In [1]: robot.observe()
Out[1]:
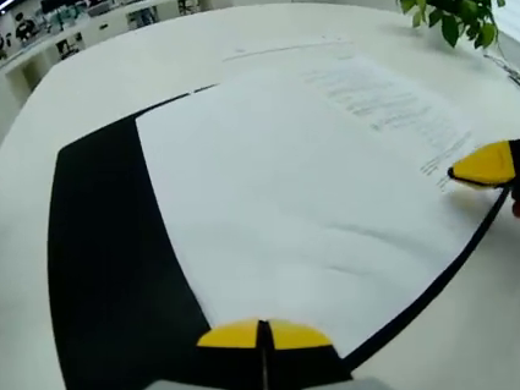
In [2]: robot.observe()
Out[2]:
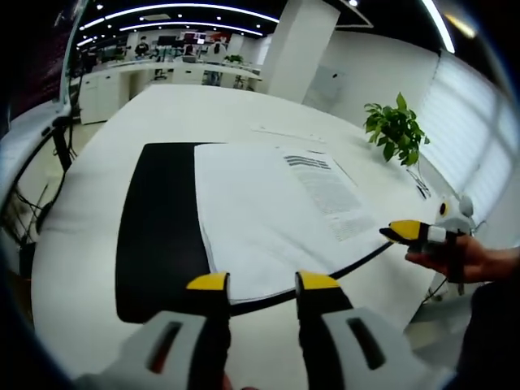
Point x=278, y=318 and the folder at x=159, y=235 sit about 16.5cm from each other.
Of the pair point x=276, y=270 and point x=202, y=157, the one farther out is point x=202, y=157.
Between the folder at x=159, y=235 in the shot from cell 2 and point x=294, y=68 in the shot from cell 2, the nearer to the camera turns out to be the folder at x=159, y=235 in the shot from cell 2.
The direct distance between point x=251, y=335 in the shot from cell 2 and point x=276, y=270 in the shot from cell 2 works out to 8.2cm.
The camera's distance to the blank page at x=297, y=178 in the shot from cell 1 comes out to 19.1cm.
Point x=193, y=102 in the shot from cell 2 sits 52.3cm from the camera.
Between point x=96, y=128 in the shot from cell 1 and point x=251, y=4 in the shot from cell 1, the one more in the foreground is point x=96, y=128 in the shot from cell 1.
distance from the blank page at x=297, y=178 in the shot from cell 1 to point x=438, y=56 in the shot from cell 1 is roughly 63.1cm
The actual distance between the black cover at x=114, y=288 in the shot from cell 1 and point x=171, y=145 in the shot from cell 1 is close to 14.0cm.
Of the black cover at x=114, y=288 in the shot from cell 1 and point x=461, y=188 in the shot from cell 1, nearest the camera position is the black cover at x=114, y=288 in the shot from cell 1.
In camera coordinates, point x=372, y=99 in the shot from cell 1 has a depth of 26.6cm.
